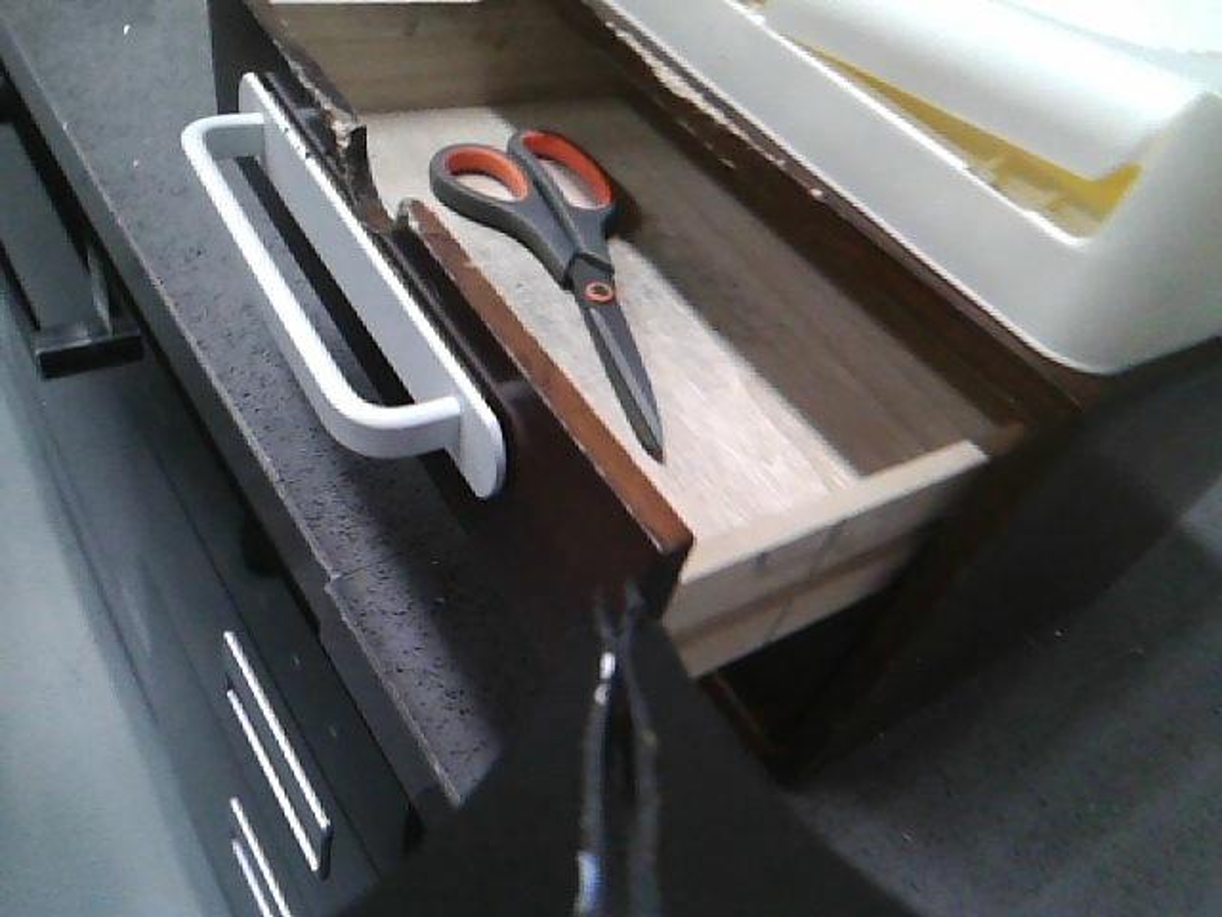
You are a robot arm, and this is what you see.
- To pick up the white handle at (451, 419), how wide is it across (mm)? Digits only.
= 37
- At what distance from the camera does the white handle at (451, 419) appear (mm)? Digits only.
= 242
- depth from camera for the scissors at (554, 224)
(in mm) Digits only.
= 366
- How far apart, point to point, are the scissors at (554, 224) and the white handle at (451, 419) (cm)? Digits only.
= 14.8
